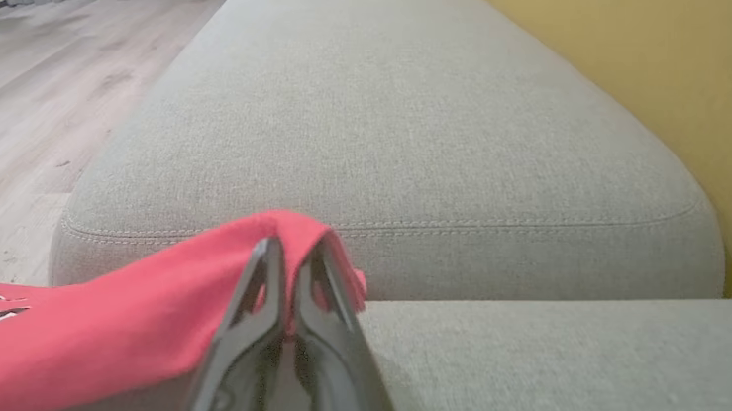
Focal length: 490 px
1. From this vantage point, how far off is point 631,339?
around 9.3 inches
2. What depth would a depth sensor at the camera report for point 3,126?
around 53.1 inches
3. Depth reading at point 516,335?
around 9.3 inches
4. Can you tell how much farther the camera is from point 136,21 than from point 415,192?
around 81.7 inches
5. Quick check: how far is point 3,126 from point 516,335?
around 65.2 inches
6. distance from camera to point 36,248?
around 33.5 inches
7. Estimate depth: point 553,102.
around 19.3 inches
